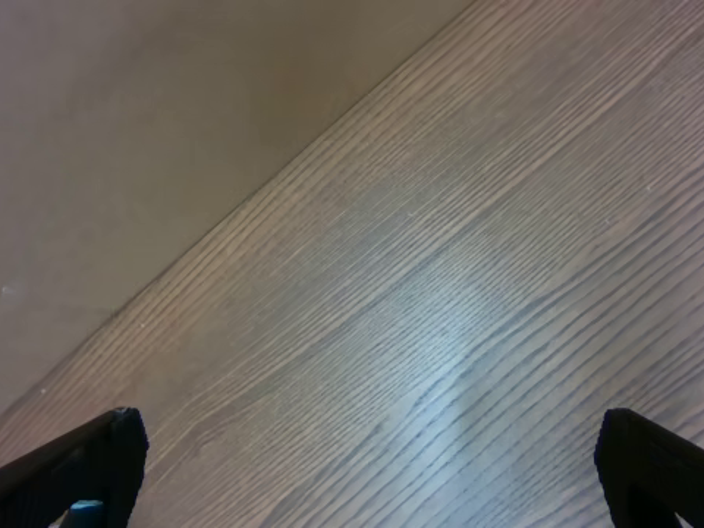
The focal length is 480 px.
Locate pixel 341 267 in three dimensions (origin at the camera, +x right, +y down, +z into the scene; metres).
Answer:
(-0.010, 0.003, 0.441)

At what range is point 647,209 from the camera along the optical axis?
369 mm

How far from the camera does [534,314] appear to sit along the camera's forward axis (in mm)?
379

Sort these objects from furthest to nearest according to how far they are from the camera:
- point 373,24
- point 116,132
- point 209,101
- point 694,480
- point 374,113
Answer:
point 374,113
point 373,24
point 209,101
point 116,132
point 694,480

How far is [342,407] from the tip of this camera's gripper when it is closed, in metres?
0.330

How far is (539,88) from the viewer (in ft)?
1.370

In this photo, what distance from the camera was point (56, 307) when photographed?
44.7cm

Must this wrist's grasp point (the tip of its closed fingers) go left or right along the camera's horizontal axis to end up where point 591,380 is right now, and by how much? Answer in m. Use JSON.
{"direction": "right", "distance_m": 0.180}

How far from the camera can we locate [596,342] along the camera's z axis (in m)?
0.360

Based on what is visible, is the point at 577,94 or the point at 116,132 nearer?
the point at 116,132

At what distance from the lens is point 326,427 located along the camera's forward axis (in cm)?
41.3

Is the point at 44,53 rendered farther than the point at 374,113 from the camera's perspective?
No

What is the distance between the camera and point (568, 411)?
0.356m

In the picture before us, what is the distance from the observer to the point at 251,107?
1.303 ft

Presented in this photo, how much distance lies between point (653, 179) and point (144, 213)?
42.6 cm

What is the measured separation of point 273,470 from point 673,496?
396 mm

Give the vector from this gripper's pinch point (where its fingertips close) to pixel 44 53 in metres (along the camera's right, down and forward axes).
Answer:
(-0.177, -0.154, 0.177)

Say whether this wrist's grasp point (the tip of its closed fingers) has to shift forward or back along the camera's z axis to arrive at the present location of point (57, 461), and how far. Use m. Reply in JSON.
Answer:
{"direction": "back", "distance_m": 0.023}

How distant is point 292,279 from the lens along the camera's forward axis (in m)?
0.453

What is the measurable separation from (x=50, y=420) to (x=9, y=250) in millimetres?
237

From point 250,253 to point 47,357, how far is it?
24.1cm

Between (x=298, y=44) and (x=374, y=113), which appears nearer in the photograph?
(x=298, y=44)

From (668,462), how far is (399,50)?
1.458 ft

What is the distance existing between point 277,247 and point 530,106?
266 mm

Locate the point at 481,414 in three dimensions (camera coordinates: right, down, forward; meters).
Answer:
(0.103, 0.119, 0.375)

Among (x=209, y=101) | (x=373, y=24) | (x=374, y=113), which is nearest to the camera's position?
(x=209, y=101)

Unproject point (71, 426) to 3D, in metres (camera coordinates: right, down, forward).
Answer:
(-0.292, 0.169, 0.499)
